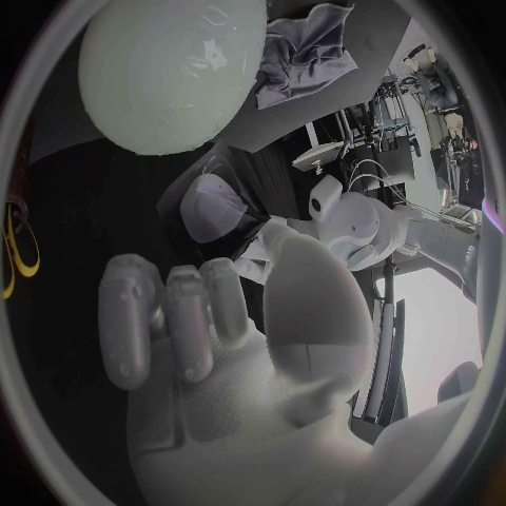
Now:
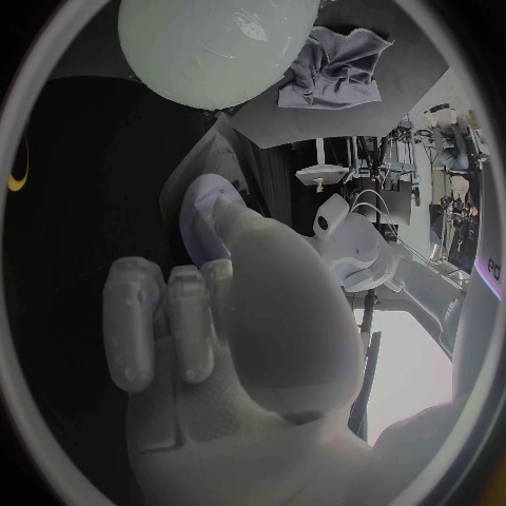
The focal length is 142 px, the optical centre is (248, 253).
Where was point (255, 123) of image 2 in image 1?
[241, 132]
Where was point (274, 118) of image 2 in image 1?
[258, 121]
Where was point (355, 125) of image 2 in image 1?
[339, 100]
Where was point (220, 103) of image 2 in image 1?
[198, 143]
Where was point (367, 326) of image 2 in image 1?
[390, 296]
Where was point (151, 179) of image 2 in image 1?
[155, 216]
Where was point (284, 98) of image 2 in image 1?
[262, 100]
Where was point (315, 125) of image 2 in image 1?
[299, 114]
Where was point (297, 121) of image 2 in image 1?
[281, 116]
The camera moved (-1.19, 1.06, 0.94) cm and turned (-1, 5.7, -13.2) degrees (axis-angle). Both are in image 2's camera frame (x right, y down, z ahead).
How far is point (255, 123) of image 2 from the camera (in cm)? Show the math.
Match in image 1: (241, 132)
Lens distortion: too large to triangulate
Depth ≈ 41.9 cm
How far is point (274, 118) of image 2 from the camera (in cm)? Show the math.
Match in image 1: (258, 121)
Lens distortion: too large to triangulate
Depth ≈ 38.7 cm
